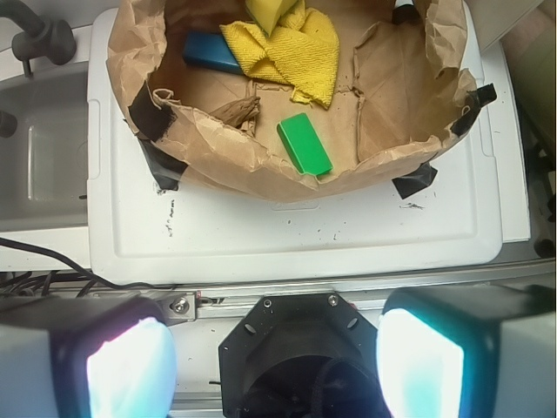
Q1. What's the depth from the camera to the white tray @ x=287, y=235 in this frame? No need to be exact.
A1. About 28 cm.

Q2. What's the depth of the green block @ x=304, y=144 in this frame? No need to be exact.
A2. About 27 cm.

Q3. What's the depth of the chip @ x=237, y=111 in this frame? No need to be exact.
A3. About 26 cm.

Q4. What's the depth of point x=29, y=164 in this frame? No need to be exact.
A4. About 32 cm.

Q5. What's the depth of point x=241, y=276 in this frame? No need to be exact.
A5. About 28 cm.

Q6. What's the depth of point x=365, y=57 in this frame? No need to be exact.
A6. About 28 cm.

